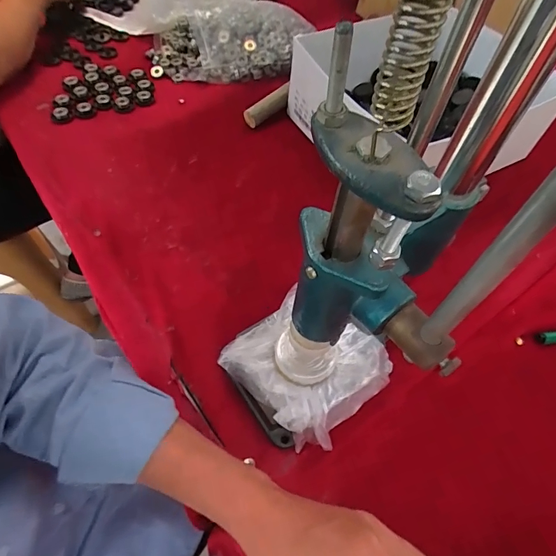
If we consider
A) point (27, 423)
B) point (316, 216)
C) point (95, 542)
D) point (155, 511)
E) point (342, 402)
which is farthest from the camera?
point (155, 511)

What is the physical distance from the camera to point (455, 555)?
0.325 meters

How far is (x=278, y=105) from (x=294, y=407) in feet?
1.597

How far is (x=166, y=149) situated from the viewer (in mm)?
560

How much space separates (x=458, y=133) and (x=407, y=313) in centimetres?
11.5

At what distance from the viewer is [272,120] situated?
24.56 inches

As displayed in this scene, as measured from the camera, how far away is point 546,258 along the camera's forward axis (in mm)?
499

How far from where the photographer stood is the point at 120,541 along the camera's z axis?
410 millimetres

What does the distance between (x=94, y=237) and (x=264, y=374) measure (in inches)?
11.10

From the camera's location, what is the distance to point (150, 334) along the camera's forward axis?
41.8cm

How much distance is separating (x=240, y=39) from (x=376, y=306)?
2.159 feet

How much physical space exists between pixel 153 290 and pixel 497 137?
355 millimetres

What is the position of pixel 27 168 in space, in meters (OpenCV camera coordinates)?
(-0.367, -0.161, 0.555)

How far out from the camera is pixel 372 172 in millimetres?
169

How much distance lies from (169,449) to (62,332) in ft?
0.432

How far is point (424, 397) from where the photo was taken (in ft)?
1.277

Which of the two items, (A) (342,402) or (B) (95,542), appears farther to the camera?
(B) (95,542)

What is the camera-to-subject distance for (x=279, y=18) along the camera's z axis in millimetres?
678

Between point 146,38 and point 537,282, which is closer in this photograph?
point 537,282

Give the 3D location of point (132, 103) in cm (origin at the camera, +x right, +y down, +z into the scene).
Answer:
(-23.8, -28.6, 61.9)

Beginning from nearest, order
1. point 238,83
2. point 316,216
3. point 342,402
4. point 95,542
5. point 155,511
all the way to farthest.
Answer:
point 316,216
point 342,402
point 95,542
point 155,511
point 238,83

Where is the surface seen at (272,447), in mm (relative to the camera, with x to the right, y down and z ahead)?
(-6, 161, 367)
